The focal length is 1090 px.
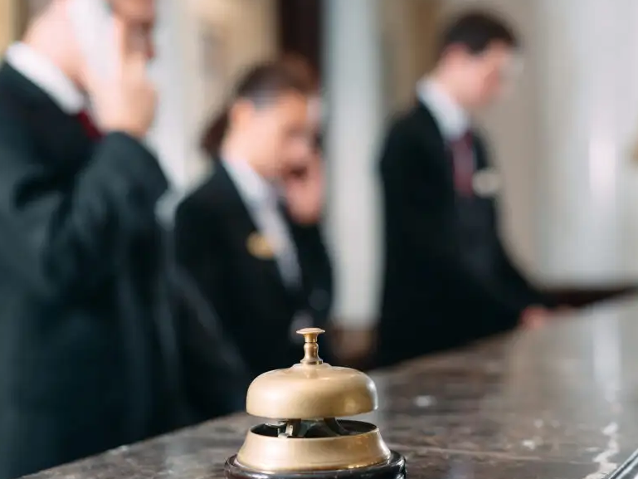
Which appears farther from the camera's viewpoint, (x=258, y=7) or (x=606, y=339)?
(x=258, y=7)

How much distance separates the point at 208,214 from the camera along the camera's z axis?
2.80 m

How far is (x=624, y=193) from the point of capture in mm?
6311

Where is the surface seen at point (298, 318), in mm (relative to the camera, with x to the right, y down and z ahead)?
(-55, 210, 2900)

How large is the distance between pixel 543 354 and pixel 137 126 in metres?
0.90

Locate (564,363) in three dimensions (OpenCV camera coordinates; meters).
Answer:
(0.44, 0.22, 1.95)

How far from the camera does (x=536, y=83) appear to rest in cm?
771

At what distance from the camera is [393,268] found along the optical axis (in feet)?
12.8

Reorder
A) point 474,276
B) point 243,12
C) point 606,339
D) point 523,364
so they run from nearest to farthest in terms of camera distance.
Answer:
point 523,364 < point 606,339 < point 474,276 < point 243,12

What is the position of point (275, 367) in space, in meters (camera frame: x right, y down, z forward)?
(-0.11, 0.33, 2.78)

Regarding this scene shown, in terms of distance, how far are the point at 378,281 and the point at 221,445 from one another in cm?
623

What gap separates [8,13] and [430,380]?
9.76 ft

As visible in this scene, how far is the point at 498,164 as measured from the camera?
26.0 feet

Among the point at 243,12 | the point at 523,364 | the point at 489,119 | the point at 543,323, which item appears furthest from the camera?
the point at 489,119

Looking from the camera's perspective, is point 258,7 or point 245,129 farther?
point 258,7

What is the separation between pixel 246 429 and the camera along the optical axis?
4.28ft

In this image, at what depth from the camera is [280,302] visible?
2.84 metres

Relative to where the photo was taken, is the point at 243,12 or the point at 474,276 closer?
the point at 474,276

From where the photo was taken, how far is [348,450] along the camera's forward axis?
0.89 m

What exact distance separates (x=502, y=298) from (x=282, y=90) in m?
1.25

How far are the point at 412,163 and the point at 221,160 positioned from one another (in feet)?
3.53

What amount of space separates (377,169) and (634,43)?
2889 millimetres

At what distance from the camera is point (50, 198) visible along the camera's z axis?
184 centimetres
